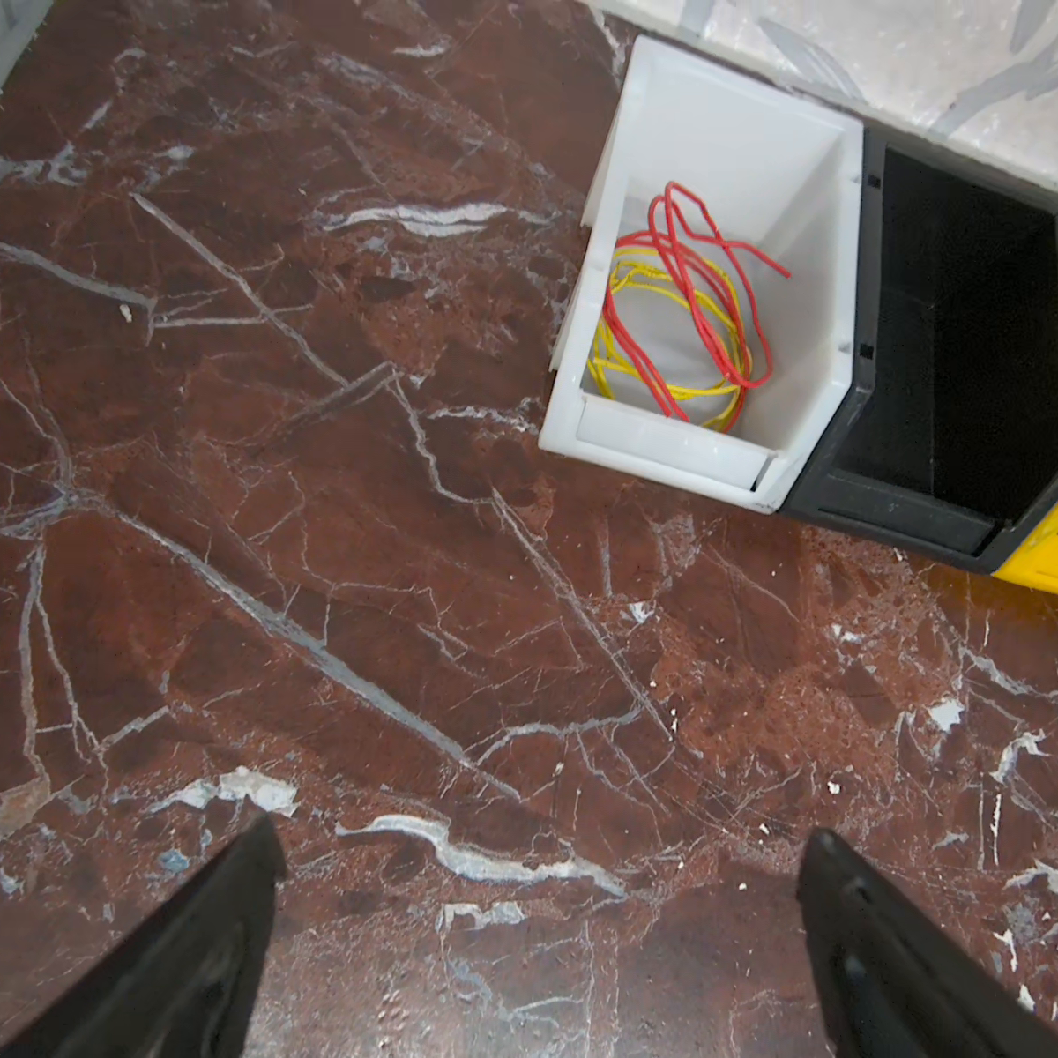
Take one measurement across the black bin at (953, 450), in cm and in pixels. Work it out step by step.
Actual size ≈ 18.7 cm
Edges: (919, 552), (1005, 175)
Size in the image = √((1005 − 919)² + (552 − 175)²) = 387 px
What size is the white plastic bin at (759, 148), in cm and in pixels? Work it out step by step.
Actual size ≈ 18.8 cm
Edges: (664, 482), (777, 89)
Size in the image = √((777 − 664)² + (482 − 89)²) = 409 px
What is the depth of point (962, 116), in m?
0.440
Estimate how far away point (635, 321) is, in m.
0.330
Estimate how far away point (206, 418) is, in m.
0.278
